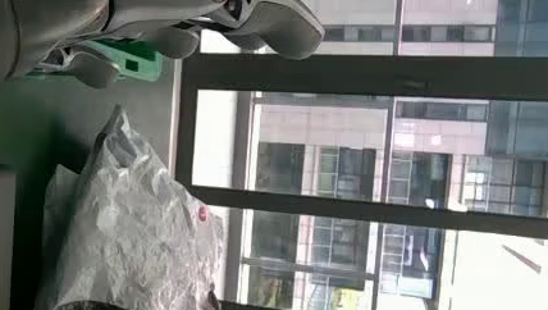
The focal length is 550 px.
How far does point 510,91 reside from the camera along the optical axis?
151.7 cm

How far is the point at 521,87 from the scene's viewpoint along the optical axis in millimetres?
1513

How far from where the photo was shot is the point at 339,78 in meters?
1.577

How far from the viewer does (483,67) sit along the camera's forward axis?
1530 mm
